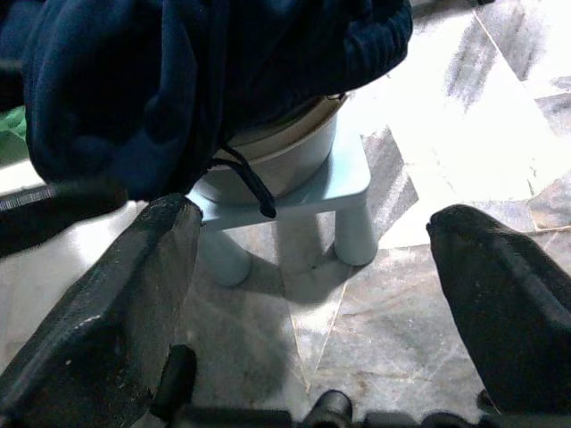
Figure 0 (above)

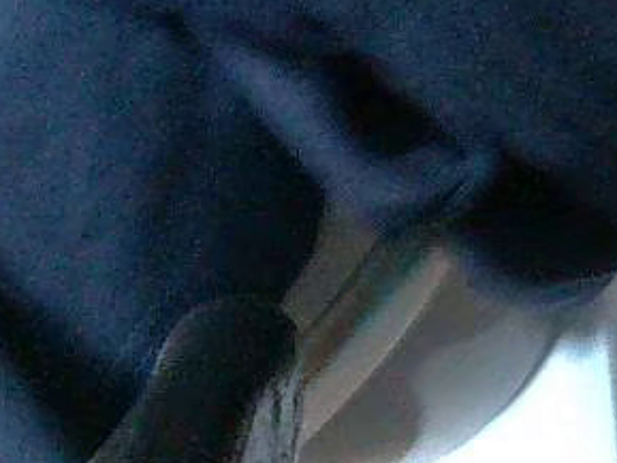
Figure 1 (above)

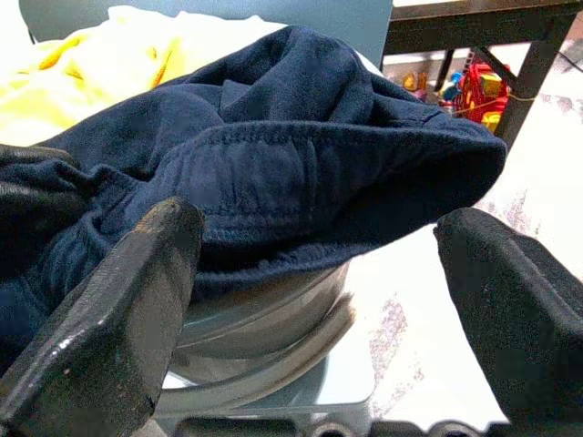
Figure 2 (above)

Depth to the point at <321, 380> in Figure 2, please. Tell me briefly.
About 45 centimetres.
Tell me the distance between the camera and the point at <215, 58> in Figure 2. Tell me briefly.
Approximately 25 centimetres.
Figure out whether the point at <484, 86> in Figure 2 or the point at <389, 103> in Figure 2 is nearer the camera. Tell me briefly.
Going with the point at <389, 103> in Figure 2.
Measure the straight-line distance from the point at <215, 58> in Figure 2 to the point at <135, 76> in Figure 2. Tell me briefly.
5 centimetres or so.
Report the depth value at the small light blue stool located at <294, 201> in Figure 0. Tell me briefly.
It's roughly 49 centimetres from the lens.
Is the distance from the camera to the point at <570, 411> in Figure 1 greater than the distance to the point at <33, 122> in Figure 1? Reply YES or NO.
YES
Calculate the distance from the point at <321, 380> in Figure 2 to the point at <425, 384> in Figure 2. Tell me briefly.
About 33 centimetres apart.
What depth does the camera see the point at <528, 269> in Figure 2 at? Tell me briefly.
That's 7 centimetres.
